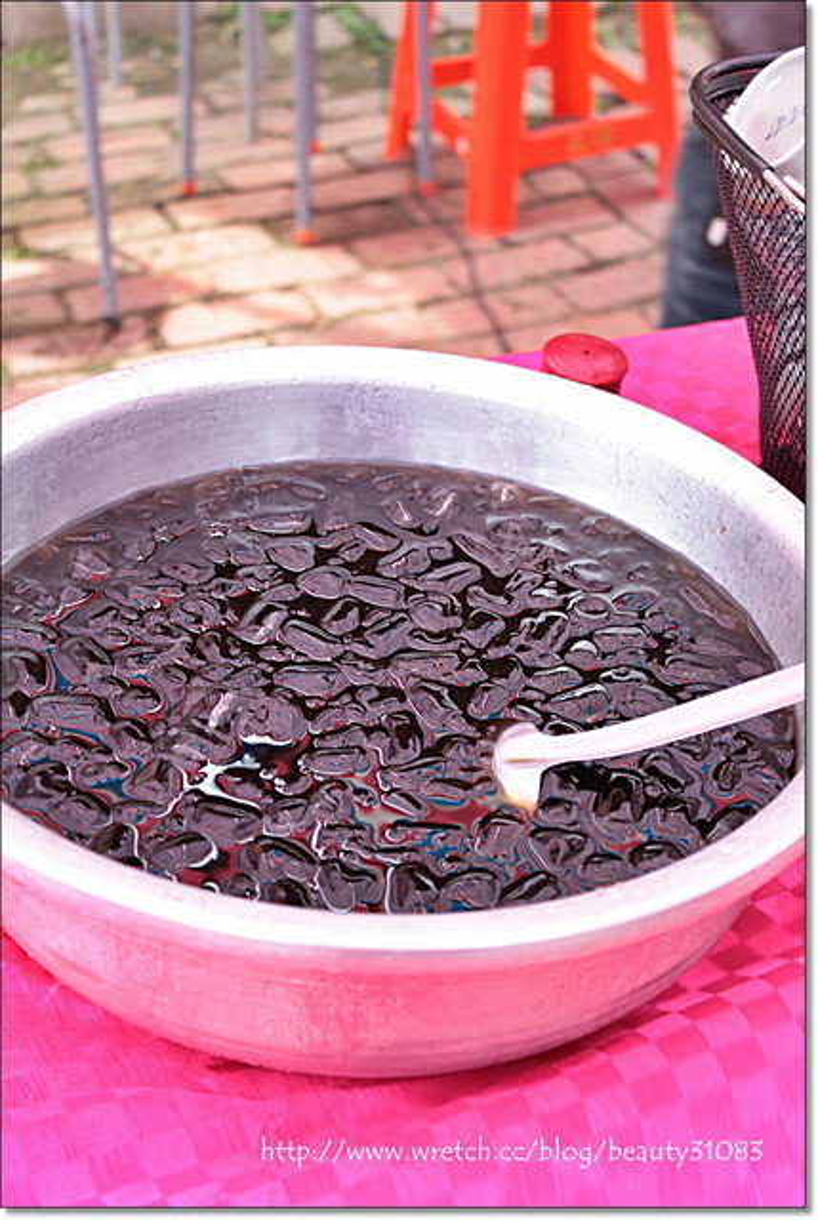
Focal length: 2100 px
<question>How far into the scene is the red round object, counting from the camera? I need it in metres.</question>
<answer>1.27</answer>
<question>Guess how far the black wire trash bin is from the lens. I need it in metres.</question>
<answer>1.23</answer>
